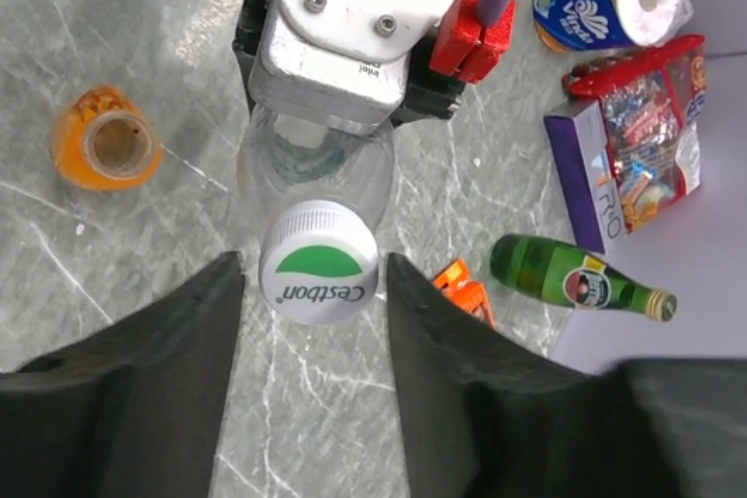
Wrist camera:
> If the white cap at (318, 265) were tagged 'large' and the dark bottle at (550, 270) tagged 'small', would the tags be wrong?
yes
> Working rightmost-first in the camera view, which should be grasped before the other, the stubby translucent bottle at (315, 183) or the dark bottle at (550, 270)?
the dark bottle
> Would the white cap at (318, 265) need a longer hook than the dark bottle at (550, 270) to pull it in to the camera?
no
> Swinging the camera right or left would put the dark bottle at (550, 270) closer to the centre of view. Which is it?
right
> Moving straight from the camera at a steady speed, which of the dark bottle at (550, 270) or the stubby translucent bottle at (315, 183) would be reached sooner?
the stubby translucent bottle
